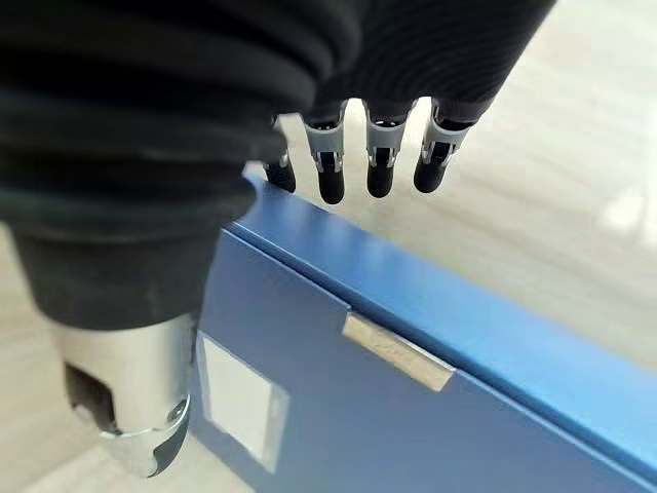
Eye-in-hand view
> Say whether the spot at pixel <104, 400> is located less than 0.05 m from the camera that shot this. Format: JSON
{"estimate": false}
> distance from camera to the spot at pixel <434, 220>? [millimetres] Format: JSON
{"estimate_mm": 231}
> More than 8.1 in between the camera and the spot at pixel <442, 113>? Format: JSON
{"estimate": false}
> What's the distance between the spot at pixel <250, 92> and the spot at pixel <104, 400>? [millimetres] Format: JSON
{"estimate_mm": 64}
